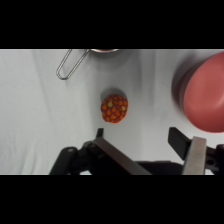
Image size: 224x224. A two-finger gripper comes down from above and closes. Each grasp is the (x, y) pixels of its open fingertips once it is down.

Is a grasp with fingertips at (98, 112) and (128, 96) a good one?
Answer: Yes

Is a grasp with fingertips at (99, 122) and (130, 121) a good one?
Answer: No

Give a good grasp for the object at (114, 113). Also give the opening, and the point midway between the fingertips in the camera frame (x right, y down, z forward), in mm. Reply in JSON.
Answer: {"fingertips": [[97, 107], [131, 106]], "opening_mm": 85, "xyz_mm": [5, -15, 299]}

